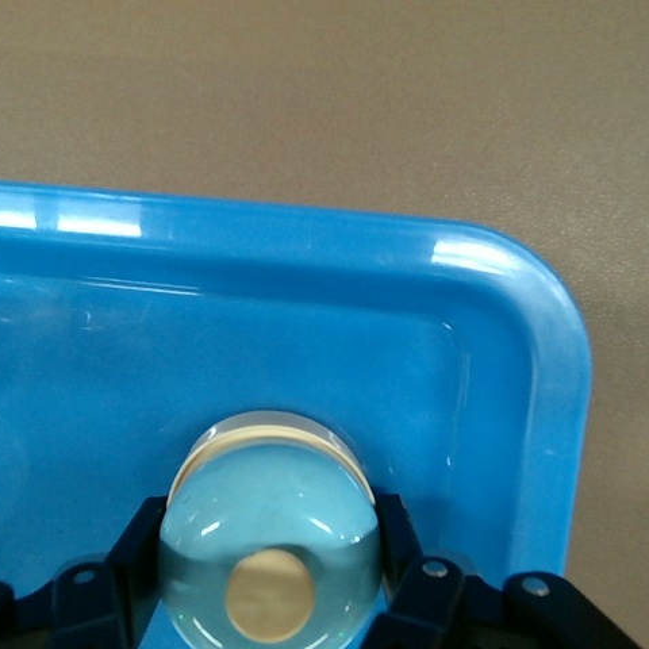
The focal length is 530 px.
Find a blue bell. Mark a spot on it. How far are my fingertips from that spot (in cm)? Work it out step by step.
Where the fingertips would meet: pixel (272, 517), depth ≈ 16.4 cm
Blue bell: pixel (273, 542), depth ≈ 11.7 cm
Forward = object depth − fingertip depth = 11.7 − 16.4 = -4.7 cm
Right of the fingertips ≈ 0.3 cm
Down from the fingertips ≈ -1.1 cm
Straight-line distance = √(forward² + right² + down²) = √((-4.7)² + 0.3² + (-1.1)²) = 4.8 cm
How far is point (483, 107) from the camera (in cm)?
14.9
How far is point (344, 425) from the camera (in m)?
0.16
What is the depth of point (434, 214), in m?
0.15
